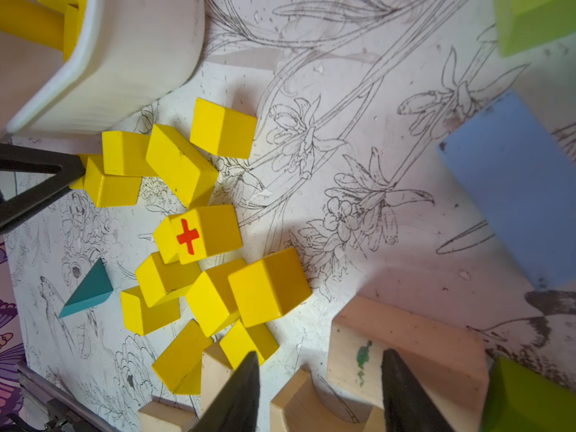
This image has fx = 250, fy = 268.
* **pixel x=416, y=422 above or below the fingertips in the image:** Below.
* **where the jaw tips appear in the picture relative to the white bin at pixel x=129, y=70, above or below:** Below.
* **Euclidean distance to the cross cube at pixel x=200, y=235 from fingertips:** 10.1 centimeters.
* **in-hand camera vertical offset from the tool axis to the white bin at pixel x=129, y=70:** 9.5 centimeters up.
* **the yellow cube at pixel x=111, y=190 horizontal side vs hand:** Left.
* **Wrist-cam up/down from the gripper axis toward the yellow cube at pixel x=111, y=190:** Up.
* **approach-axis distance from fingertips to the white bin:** 10.7 centimeters.
